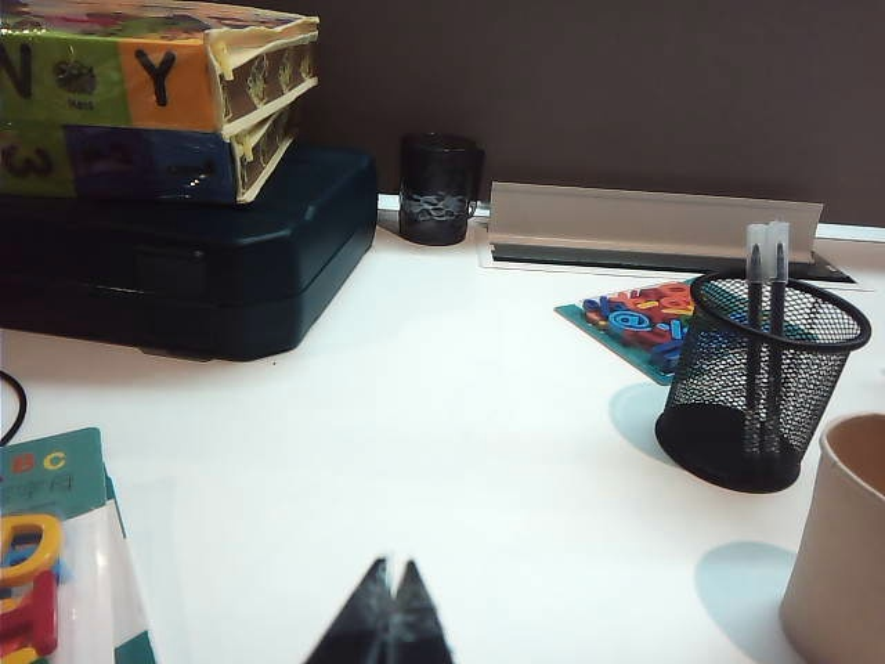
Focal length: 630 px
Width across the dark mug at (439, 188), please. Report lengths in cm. 9.1 centimetres
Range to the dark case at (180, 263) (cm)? 39.4 centimetres
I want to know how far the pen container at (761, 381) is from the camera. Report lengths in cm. 32.9 centimetres
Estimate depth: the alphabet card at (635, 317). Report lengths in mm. 510 millimetres
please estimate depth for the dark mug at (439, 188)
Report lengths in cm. 62.7 centimetres
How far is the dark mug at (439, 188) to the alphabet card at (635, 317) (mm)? 240 millimetres
